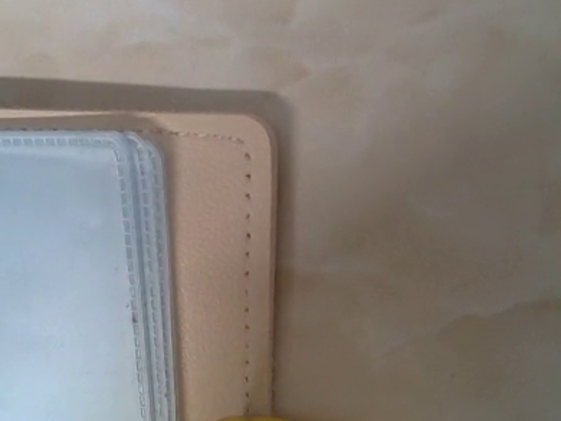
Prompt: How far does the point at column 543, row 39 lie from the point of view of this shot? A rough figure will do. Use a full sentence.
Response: The point at column 543, row 39 sits 7 centimetres from the camera.

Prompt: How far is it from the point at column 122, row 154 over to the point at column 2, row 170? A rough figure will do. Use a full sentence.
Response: Measured point to point, the point at column 122, row 154 and the point at column 2, row 170 are 2 centimetres apart.

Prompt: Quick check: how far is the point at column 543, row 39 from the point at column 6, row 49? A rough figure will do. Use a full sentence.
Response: The point at column 543, row 39 and the point at column 6, row 49 are 8 centimetres apart.

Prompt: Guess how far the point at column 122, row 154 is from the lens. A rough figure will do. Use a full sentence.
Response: In camera coordinates, the point at column 122, row 154 has a depth of 9 centimetres.

